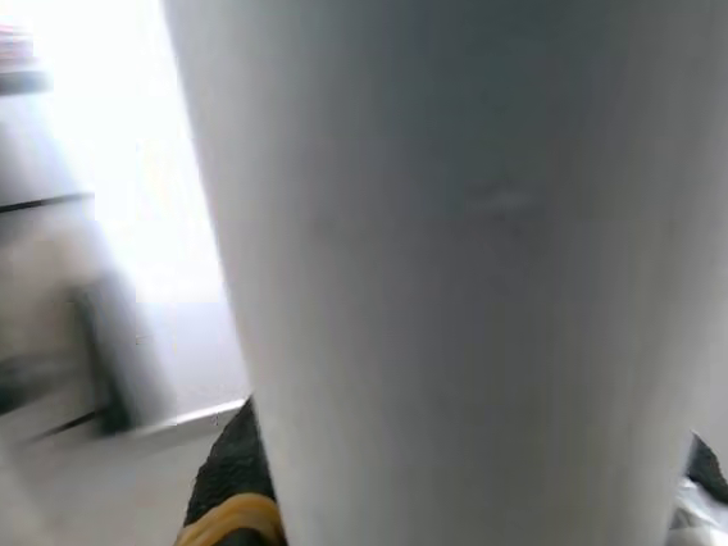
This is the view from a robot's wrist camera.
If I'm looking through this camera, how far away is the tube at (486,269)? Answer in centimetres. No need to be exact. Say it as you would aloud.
six centimetres
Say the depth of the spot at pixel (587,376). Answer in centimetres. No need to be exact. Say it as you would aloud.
six centimetres
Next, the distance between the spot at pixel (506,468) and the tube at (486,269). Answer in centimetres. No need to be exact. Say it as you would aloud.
three centimetres
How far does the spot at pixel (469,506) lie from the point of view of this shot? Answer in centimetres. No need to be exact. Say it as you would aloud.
seven centimetres
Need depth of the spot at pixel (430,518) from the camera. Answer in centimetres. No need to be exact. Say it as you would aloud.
seven centimetres
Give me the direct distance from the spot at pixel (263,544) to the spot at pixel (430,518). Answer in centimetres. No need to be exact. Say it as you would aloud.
two centimetres
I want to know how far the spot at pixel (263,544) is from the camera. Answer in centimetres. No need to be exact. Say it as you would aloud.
seven centimetres
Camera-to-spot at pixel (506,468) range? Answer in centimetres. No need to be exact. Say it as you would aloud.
six centimetres
